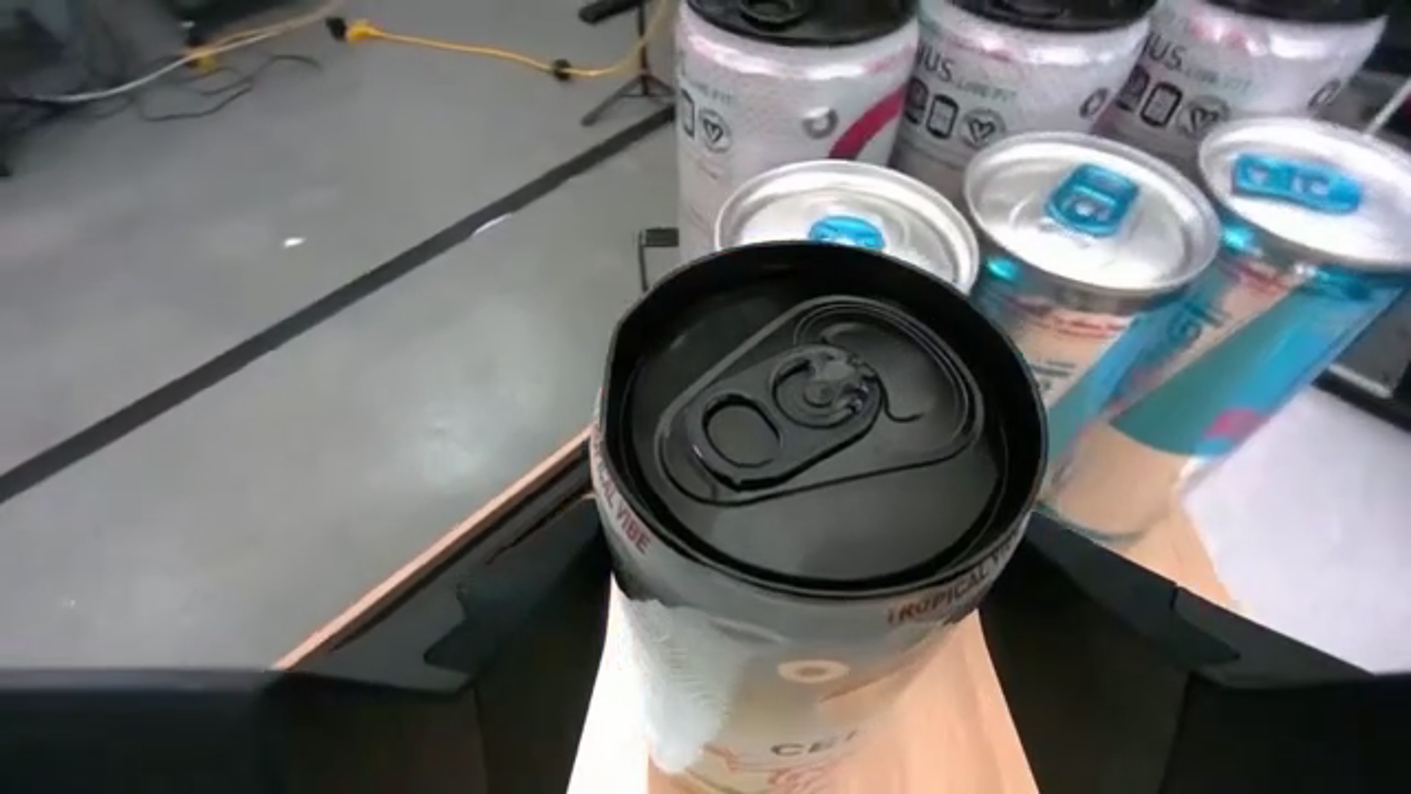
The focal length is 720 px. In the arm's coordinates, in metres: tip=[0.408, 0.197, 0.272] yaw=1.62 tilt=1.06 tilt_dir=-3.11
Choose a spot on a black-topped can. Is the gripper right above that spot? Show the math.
Black-topped can: at (816, 444)
Going straight down, the gripper lands at: (778, 528)
Gap right in the picture ~ 0.002 m
Gap up in the picture ~ -0.003 m
Picture right, in the arm's axes = (cos(yaw), sin(yaw)) = (cos(1.62), sin(1.62)) = (-0.049, 0.999)
Picture up, in the arm's axes = (-sin(yaw), cos(yaw)) = (-0.999, -0.049)
Move = gap right * picture right + gap up * picture up = 0.002 * (-0.049, 0.999) + (-0.003) * (-0.999, -0.049) = (0.003, 0.002) m
Target = tip + move = (0.408, 0.197) + (0.003, 0.002) = (0.411, 0.199) m
Distance to move = sqrt(0.003**2 + 0.002**2) = 0.004 m
Lined up (within 0.02 m)? 0.004 < 0.02, so yes
